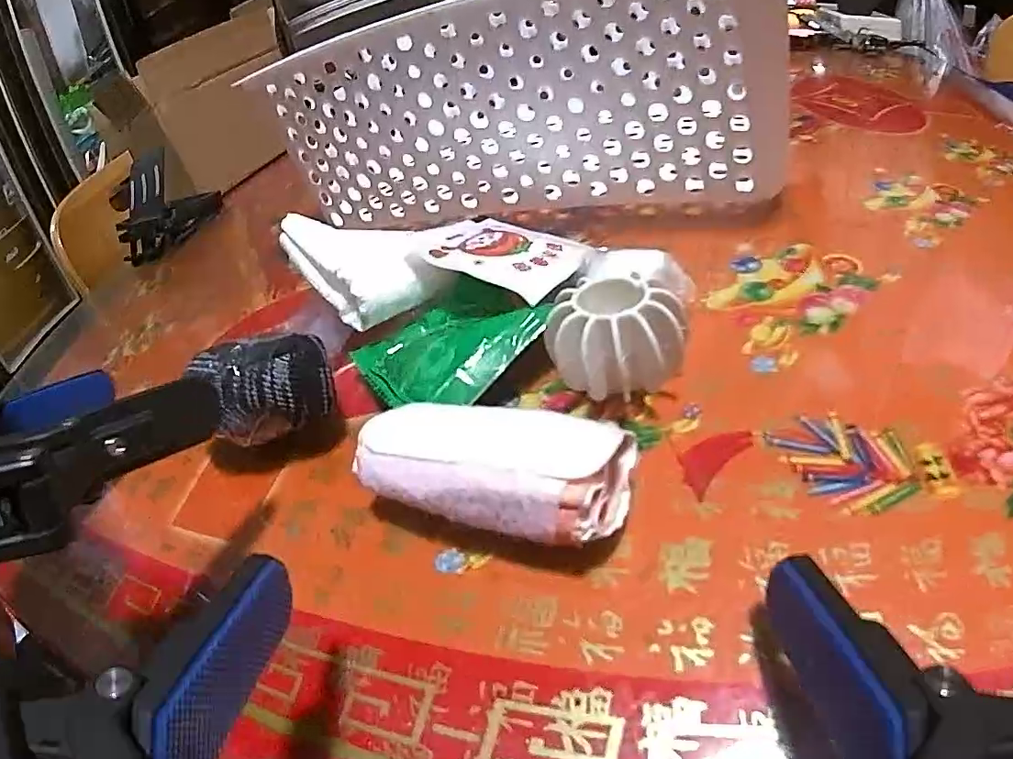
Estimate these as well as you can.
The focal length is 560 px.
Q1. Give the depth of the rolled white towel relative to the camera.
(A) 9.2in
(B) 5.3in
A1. B

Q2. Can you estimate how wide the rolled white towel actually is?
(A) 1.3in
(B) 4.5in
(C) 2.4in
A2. A

